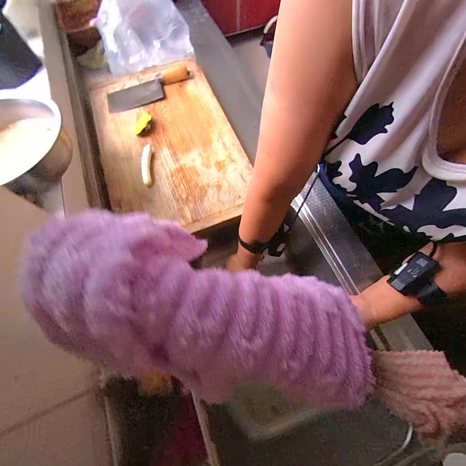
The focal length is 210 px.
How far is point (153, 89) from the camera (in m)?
0.582
